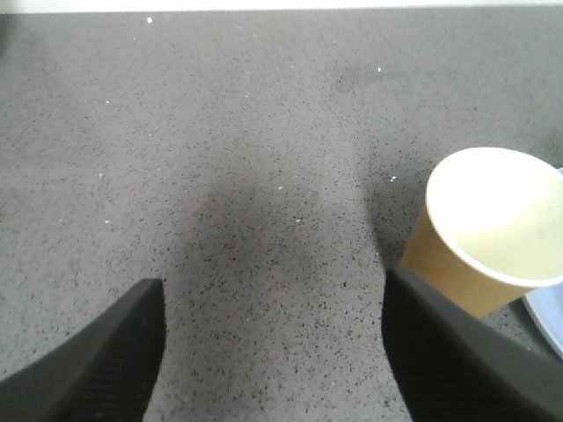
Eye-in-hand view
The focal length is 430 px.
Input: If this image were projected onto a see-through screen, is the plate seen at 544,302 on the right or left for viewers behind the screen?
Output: left
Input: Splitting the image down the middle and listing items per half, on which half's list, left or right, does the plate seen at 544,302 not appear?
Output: left
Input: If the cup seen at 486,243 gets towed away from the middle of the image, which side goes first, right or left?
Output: right
